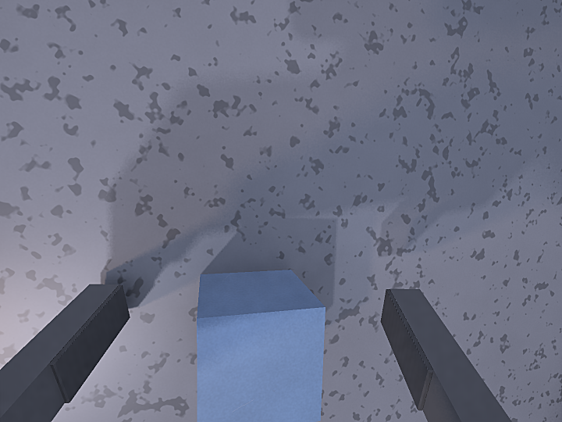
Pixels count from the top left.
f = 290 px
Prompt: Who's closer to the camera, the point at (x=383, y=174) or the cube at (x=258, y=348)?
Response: the cube at (x=258, y=348)

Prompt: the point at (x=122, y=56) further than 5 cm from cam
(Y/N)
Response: Y

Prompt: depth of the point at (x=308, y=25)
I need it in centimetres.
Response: 11 cm

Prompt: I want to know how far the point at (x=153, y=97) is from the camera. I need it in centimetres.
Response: 10 cm

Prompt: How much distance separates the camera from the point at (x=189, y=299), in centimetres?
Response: 11 cm

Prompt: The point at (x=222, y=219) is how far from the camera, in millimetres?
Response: 109 mm

